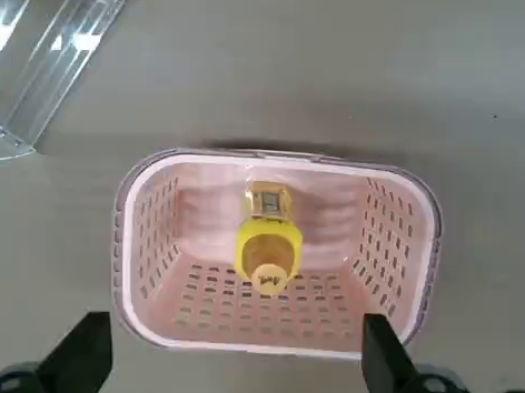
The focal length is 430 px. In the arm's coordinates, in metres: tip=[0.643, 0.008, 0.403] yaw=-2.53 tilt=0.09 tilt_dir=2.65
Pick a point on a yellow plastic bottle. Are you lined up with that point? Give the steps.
Yellow plastic bottle: at (268, 247)
Going straight down, the gripper lands at: (248, 155)
Offset right in the image ≈ 0.018 m
Offset up in the image ≈ -0.051 m
Image right, in the arm's axes = (cos(yaw), sin(yaw)) = (cos(-2.53), sin(-2.53)) = (-0.819, -0.574)
Image up, in the arm's axes = (-sin(yaw), cos(yaw)) = (0.574, -0.819)
Move = offset right × image right + offset up × image up = 0.018 × (-0.819, -0.574) + (-0.051) × (0.574, -0.819) = (-0.044, 0.031) m
Goal = tip + move = (0.643, 0.008) + (-0.044, 0.031) = (0.599, 0.039) m
Length of the move = √((-0.044)² + 0.031²) = 0.054 m
Lined up (within 0.02 m)? 0.054 ≥ 0.02, so no
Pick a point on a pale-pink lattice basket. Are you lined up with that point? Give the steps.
Pale-pink lattice basket: at (278, 344)
Going straight down, the gripper lands at: (248, 155)
Offset right in the image ≈ 0.030 m
Offset up in the image ≈ -0.169 m
Image right, in the arm's axes = (cos(yaw), sin(yaw)) = (cos(-2.53), sin(-2.53)) = (-0.819, -0.574)
Image up, in the arm's axes = (-sin(yaw), cos(yaw)) = (0.574, -0.819)
Move = offset right × image right + offset up × image up = 0.030 × (-0.819, -0.574) + (-0.169) × (0.574, -0.819) = (-0.122, 0.121) m
Goal = tip + move = (0.643, 0.008) + (-0.122, 0.121) = (0.521, 0.129) m
Length of the move = √((-0.122)² + 0.121²) = 0.172 m
Lined up (within 0.02 m)? 0.172 ≥ 0.02, so no
